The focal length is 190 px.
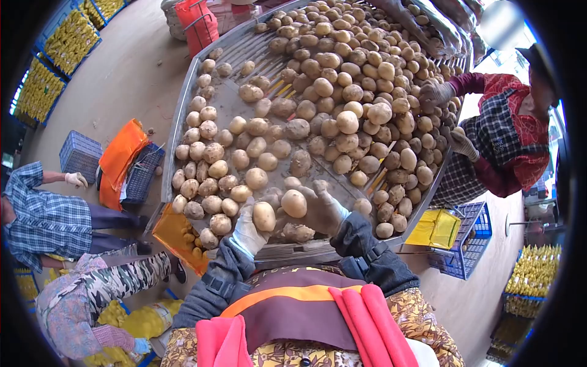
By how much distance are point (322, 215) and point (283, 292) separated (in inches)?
7.65

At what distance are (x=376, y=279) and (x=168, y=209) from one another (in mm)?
676

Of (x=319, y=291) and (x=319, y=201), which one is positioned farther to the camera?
(x=319, y=201)

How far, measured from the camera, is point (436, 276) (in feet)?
3.87

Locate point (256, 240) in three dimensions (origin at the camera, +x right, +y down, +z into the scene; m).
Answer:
(-0.061, 0.125, 0.384)

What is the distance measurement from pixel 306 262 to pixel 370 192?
29.3 cm

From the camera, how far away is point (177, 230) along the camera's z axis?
0.78 m

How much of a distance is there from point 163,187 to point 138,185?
989 mm

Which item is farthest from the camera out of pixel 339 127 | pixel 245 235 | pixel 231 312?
pixel 339 127

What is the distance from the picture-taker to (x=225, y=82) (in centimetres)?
58.2

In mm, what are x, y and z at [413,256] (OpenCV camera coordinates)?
(1084, 636, 1226)

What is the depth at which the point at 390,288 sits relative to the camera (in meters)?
0.27

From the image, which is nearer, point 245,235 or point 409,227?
point 245,235

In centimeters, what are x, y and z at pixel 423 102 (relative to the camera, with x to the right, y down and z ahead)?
(50.9, -29.4, 50.5)

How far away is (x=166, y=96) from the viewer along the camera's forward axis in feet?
4.40

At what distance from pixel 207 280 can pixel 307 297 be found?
0.21 m

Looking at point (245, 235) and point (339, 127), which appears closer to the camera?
point (245, 235)

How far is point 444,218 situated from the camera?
100.3cm

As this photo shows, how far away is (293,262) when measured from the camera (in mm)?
460

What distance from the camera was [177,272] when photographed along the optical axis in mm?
1138

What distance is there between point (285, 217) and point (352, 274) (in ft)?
0.62

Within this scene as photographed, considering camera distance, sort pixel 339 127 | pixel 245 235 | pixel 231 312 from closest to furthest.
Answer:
pixel 231 312 < pixel 245 235 < pixel 339 127

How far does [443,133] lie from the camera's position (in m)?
0.56
